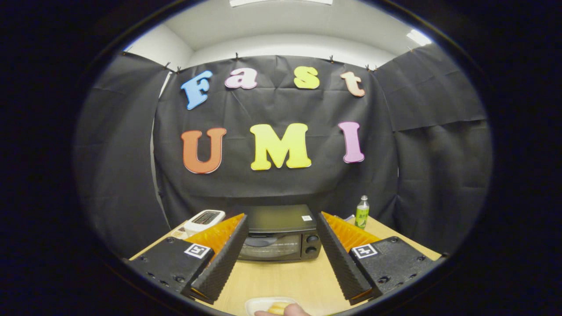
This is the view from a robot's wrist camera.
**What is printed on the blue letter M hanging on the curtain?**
The letter M on the curtain is yellow, not blue, and nothing is visibly printed on it.

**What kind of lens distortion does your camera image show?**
Fisheye, with dark corners

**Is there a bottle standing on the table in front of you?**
Yes, a bottle with a green label is standing on the right side of the table.

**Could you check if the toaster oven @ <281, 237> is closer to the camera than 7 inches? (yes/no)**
no

